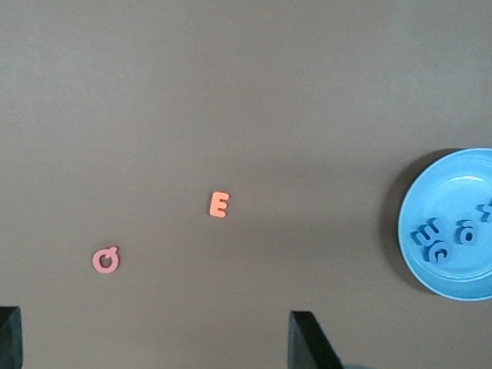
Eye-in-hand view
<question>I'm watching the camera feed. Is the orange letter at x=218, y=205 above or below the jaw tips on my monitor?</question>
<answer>Above.</answer>
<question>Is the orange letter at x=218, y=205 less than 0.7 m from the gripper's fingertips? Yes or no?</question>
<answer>Yes.</answer>
